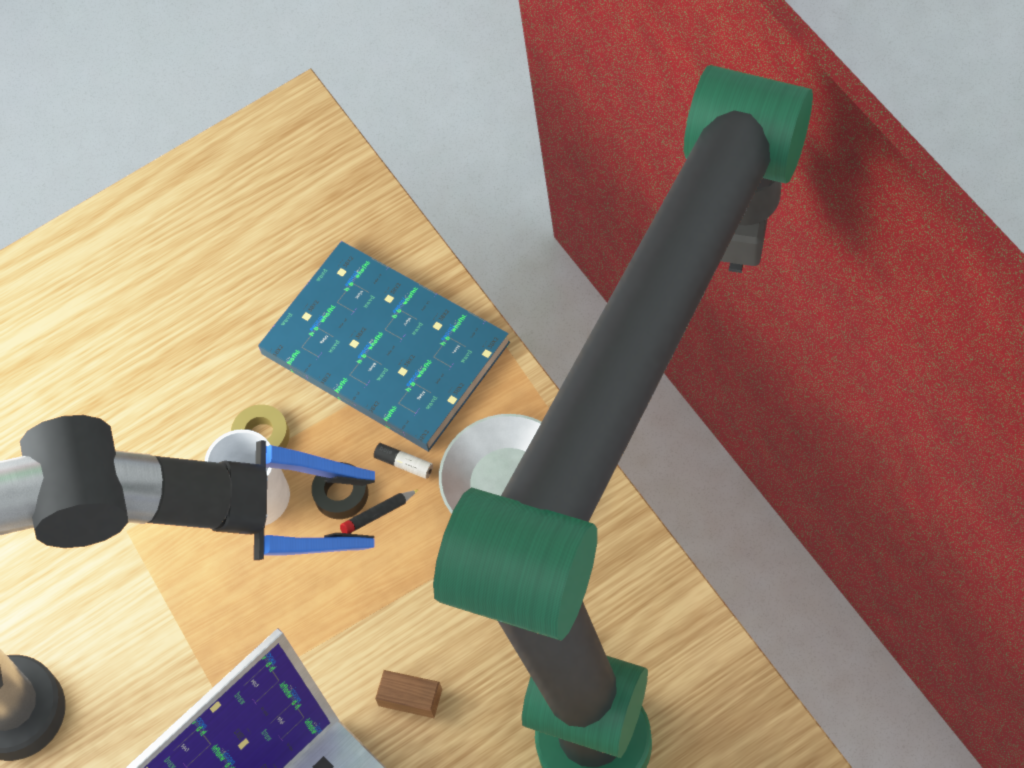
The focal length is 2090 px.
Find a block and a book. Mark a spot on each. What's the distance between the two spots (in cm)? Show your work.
Block: pixel (408, 694), depth ≈ 214.4 cm
Book: pixel (384, 345), depth ≈ 234.1 cm
Gap across the image ≈ 36.4 cm
Depth gap = 234.1 − 214.4 = 19.7 cm
Distance = √(gap across the image² + depth gap²) = √(36.4² + 19.7²) = 41.4 cm
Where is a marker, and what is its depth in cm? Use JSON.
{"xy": [376, 512], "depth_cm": 200.1}
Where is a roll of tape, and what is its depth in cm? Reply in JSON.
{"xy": [339, 506], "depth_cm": 225.8}
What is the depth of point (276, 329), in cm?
236.4
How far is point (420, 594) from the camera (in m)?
2.223
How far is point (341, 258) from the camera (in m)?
2.399
